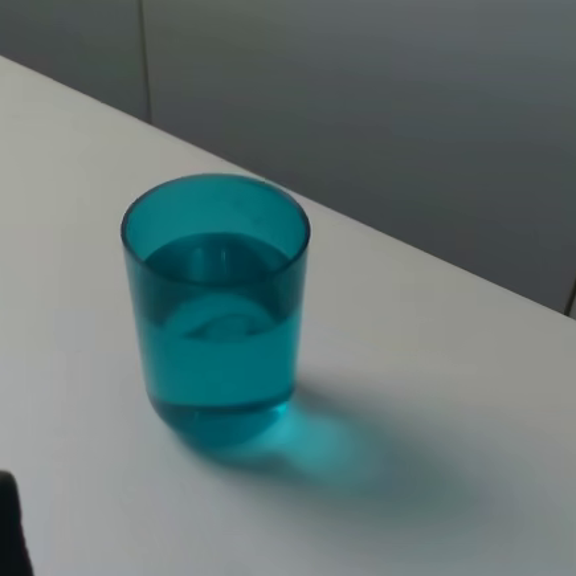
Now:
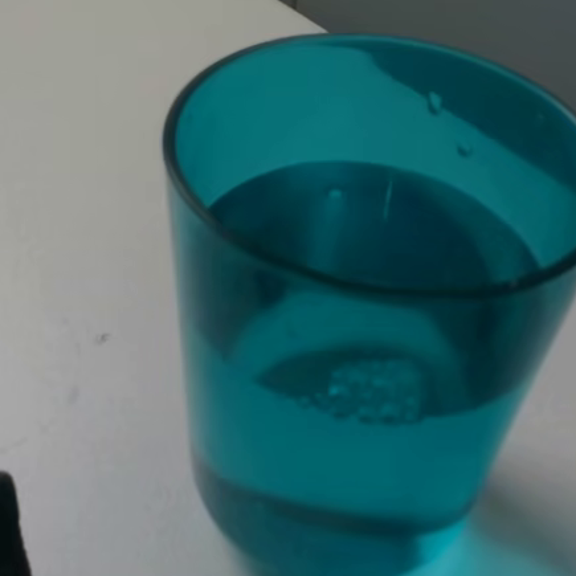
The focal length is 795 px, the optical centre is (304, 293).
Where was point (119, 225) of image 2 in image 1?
[81, 284]
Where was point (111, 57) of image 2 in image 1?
[46, 177]
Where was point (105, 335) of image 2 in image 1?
[89, 346]
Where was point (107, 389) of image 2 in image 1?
[98, 374]
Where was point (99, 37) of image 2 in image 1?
[34, 165]
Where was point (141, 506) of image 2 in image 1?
[132, 426]
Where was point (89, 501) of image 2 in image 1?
[103, 428]
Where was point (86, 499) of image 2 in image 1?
[102, 428]
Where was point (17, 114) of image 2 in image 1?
out of view
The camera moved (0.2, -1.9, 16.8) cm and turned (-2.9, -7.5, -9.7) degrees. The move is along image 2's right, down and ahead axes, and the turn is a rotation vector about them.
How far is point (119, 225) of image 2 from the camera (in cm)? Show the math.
Match in image 1: (81, 284)
Lens distortion: small
With the camera's turn undone = (81, 284) rotated by (2.9, 7.5, 9.7) degrees = (197, 217)
Disparity in x = 197 - 119 = 78 px
Pixels from centre = 197 - 304 = -107 px
Depth = (focal length * move right - pixels from centre * move ahead) / disparity = (795 * 0.2 - (-107) * 16.8) / 78 = (159 - (-1797.6)) / 78 = 1956.6 / 78 = 25.1 cm
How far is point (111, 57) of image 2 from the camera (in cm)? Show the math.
Match in image 1: (46, 177)
Lens distortion: small
With the camera's turn undone = (46, 177) rotated by (2.9, 7.5, 9.7) degrees = (180, 108)
Disparity in x = 180 - 111 = 69 px
Pixels from centre = 180 - 304 = -124 px
Depth = (focal length * move right - pixels from centre * move ahead) / disparity = (795 * 0.2 - (-124) * 16.8) / 69 = (159 - (-2083.2)) / 69 = 2242.2 / 69 = 32.5 cm
